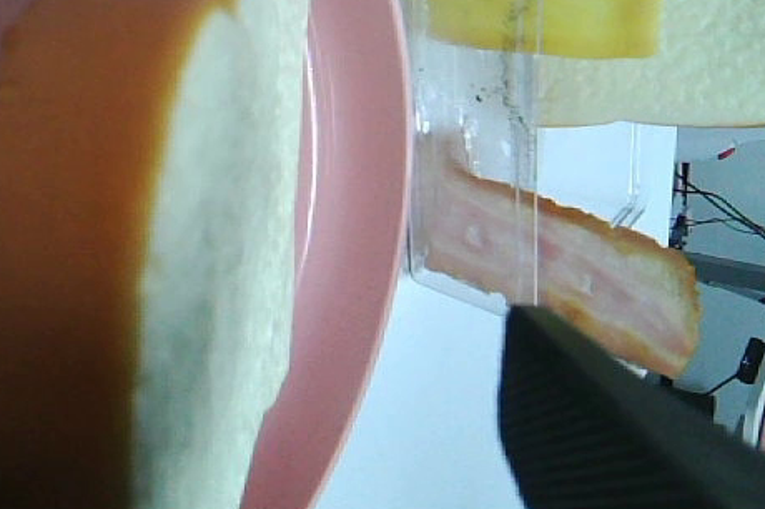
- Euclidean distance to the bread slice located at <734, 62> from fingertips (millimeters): 272
